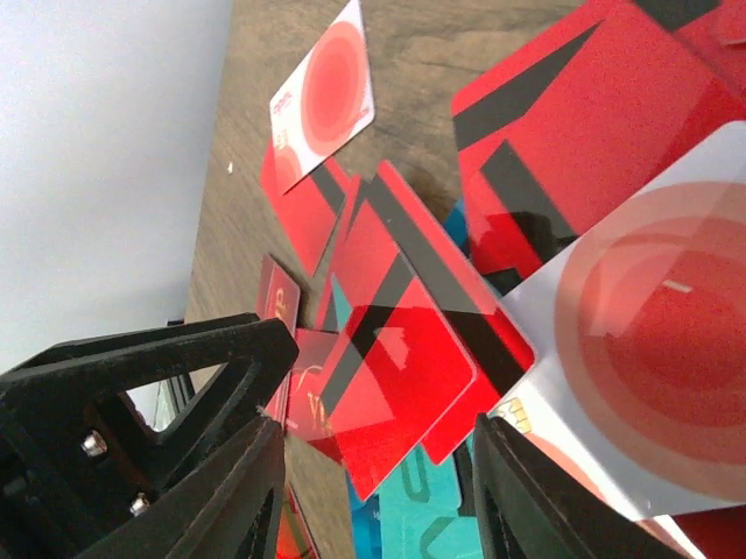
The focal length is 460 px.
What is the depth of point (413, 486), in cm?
14.7
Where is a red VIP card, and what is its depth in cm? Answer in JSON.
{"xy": [307, 416], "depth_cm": 21.6}
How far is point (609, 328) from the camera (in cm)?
9.3
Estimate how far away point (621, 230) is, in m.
0.091
